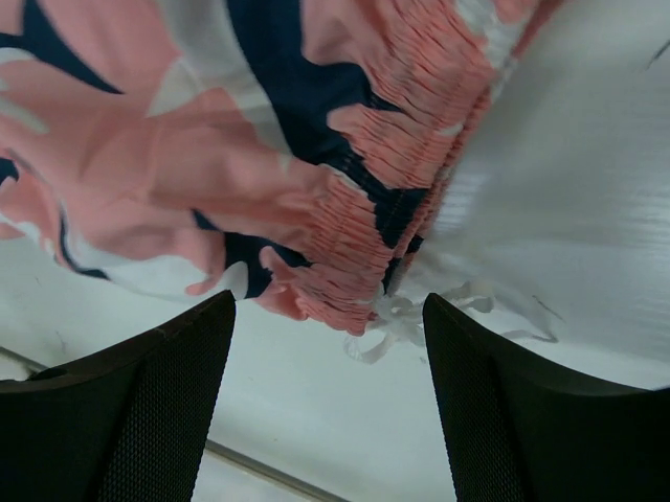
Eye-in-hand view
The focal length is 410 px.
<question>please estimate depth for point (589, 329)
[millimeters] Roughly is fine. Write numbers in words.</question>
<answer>One hundred sixty-three millimetres.</answer>
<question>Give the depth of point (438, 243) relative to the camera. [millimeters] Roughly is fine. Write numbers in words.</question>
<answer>One hundred seventy-three millimetres.</answer>
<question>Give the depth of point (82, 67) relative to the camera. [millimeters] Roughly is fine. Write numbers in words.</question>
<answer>One hundred forty-two millimetres.</answer>
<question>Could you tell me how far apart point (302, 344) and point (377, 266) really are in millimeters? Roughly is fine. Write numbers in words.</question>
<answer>One hundred twenty-three millimetres.</answer>
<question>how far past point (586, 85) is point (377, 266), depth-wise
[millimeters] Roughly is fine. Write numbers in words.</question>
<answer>Twenty-nine millimetres.</answer>
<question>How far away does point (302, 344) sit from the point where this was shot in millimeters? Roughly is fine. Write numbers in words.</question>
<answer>Two hundred fifty-four millimetres.</answer>
